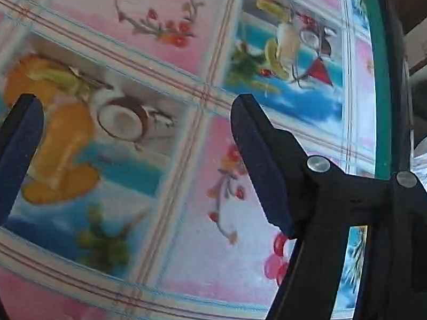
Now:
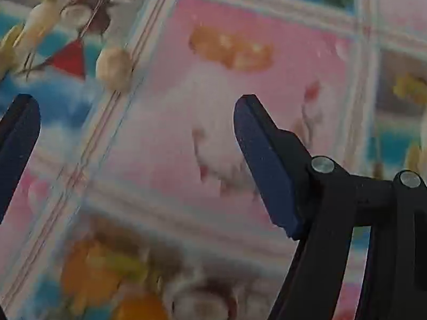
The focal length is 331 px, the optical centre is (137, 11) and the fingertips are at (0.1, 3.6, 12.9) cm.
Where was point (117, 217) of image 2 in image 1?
[56, 40]
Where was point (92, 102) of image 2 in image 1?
out of view
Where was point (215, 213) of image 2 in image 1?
[129, 46]
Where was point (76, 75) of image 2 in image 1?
out of view
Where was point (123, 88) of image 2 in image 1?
out of view
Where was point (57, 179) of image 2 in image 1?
[10, 11]
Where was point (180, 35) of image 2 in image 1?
out of view
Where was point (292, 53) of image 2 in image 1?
out of view
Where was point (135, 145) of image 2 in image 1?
out of view
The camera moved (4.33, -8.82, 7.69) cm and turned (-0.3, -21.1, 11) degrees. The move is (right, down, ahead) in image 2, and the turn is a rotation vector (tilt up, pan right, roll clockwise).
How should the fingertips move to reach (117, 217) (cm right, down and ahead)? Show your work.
Same point in image 1: (56, 40)
Lens distortion: too large to triangulate
Depth: about 15.2 cm
Right of the camera: about -1.0 cm
Down from the camera: about 11.0 cm
Offset = (right, down, depth) - fingertips = (-1.0, 11.0, 15.2) - (0.1, 3.6, 12.9) = (-1.1, 7.4, 2.3) cm
Between the fingers? no
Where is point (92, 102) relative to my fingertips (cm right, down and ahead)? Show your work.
Same point in image 1: out of view, so can't triangulate
Depth: about 19.4 cm
Right of the camera: about -2.7 cm
Down from the camera: about 5.5 cm
Offset = (right, down, depth) - fingertips = (-2.7, 5.5, 19.4) - (0.1, 3.6, 12.9) = (-2.8, 1.9, 6.5) cm
Between the fingers? no
